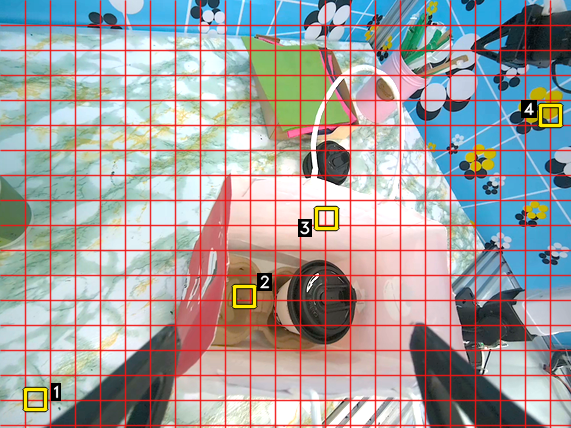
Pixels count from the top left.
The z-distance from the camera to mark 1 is 28.1 centimetres.
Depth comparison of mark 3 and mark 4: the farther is mark 4.
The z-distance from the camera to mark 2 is 35.7 centimetres.
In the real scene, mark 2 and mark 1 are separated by 23.5 centimetres, point to point.
